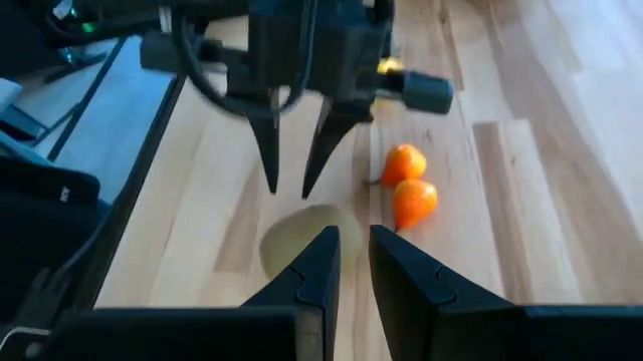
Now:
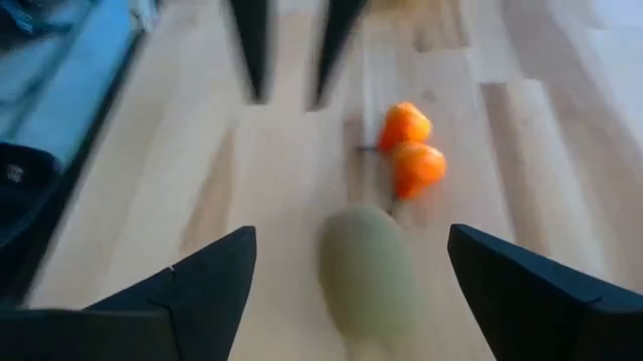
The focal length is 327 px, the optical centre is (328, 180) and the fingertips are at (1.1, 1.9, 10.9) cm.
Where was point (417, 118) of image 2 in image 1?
[414, 159]
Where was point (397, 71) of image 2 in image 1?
[400, 113]
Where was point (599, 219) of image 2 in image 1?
[576, 249]
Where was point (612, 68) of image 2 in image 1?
[592, 110]
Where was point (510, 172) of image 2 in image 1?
[498, 205]
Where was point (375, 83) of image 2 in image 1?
[380, 124]
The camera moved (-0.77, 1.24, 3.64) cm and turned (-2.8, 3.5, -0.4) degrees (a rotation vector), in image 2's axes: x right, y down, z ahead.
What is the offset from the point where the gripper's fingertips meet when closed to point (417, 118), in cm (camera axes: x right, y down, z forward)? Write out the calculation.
Match in image 1: (414, 159)
Lens distortion: small
Without the rotation = (414, 159) rotated by (2.8, -3.5, 0.4) degrees = (393, 144)
Disparity in y = 144 - 118 = 26 px
Pixels from centre = 144 - 180 = -36 px
Depth = (focal length * move down - pixels from centre * move ahead) / disparity = (327 * 1.24 - (-36) * 3.64) / 26 = (405.48 - (-131.04)) / 26 = 536.52 / 26 = 20.6 cm
Right of the camera = (x - centre x) * depth / focal length = (417 - 328) * 20.6 / 327 = 5.6 cm
Down from the camera = (y - centre y) * depth / focal length = (118 - 180) * 20.6 / 327 = -3.9 cm
From the fingertips = (right, down, depth) - fingertips = (5.6, -3.9, 20.6) - (1.1, 1.9, 10.9) = (4.5, -5.8, 9.7) cm
Is that point where the fingertips would close? no
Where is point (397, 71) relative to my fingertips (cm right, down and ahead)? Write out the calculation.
Match in image 1: (400, 113)
Lens distortion: small
Without the rotation = (400, 113) rotated by (2.8, -3.5, 0.4) degrees = (381, 97)
Disparity in y = 97 - 71 = 26 px
Pixels from centre = 97 - 180 = -83 px
Depth = (focal length * move down - pixels from centre * move ahead) / disparity = (327 * 1.24 - (-83) * 3.64) / 26 = (405.48 - (-302.12)) / 26 = 707.6 / 26 = 27.2 cm
Right of the camera = (x - centre x) * depth / focal length = (397 - 328) * 27.2 / 327 = 5.7 cm
Down from the camera = (y - centre y) * depth / focal length = (71 - 180) * 27.2 / 327 = -9.1 cm
From the fingertips = (right, down, depth) - fingertips = (5.7, -9.1, 27.2) - (1.1, 1.9, 10.9) = (4.6, -11.0, 16.3) cm
Is that point where the fingertips would close? no
